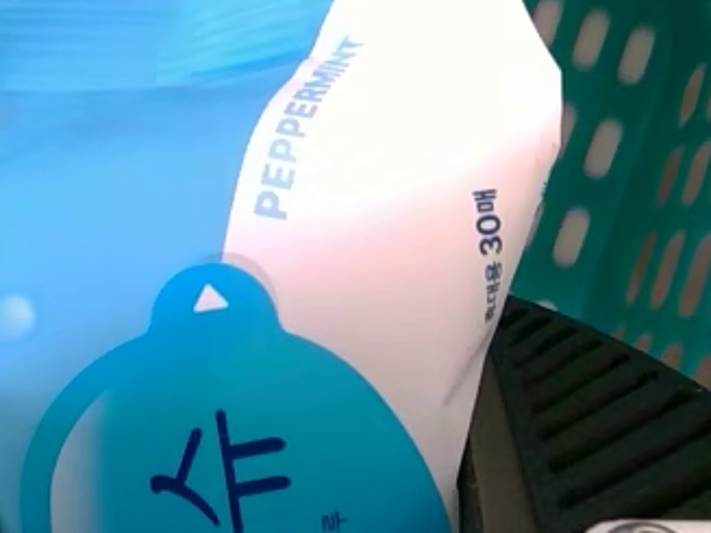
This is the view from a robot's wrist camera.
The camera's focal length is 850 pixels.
As seen in the photo, which lies farther from the camera: point (635,220) or the wet wipes pack @ (188,205)?
Point (635,220)
Point (94,249) — depth?
8.1 cm
Could you tell me how far apart point (635,220) and the wet wipes pack @ (188,205) really are?
25.2 cm
Which is farther from the spot the photo was taken from, point (211,257) or point (685,155)?
Point (685,155)
How far is point (211,257) to point (114,527)?
2.9 cm
What distance separates point (66,410) from the camera?
8.2 cm
